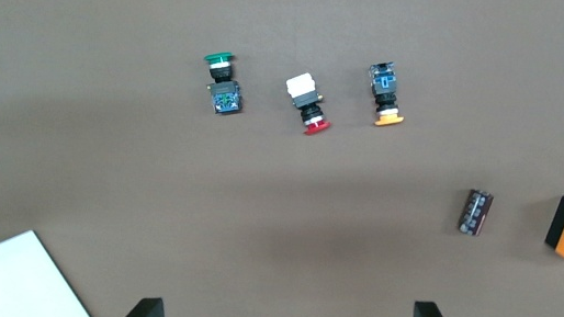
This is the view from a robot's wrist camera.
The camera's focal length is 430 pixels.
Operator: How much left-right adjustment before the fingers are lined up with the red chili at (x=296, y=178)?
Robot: I don't see a red chili.
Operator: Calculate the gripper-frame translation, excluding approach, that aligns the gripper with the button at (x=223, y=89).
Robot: Left 11.6 centimetres and up 10.3 centimetres
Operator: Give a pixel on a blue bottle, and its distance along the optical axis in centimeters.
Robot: I can't answer that: there isn't a blue bottle in the photo.
